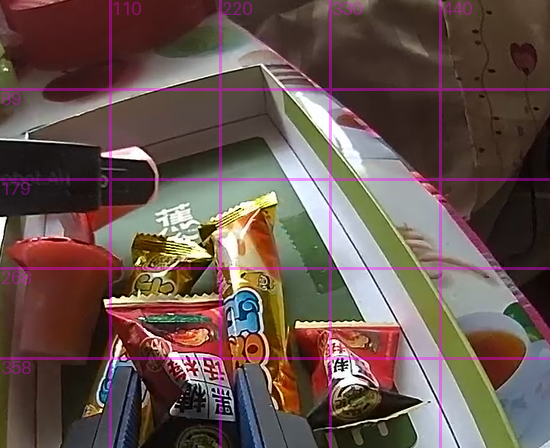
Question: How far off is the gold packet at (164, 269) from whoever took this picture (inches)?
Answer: About 6.6 inches from the camera.

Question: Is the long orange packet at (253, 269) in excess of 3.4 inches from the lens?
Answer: yes

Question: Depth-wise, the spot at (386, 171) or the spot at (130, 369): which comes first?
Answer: The spot at (130, 369) is closer to the camera.

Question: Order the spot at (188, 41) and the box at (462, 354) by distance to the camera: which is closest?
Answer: The box at (462, 354), by the look of it.

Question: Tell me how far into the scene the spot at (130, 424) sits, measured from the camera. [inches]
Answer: It's about 3.6 inches away.

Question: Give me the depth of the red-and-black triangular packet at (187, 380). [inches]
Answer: It's 4.1 inches away.

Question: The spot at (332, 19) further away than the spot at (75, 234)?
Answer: yes

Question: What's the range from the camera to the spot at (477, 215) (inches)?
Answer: I'd say 22.0 inches.

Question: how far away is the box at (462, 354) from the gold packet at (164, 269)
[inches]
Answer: About 4.3 inches, straight-line.

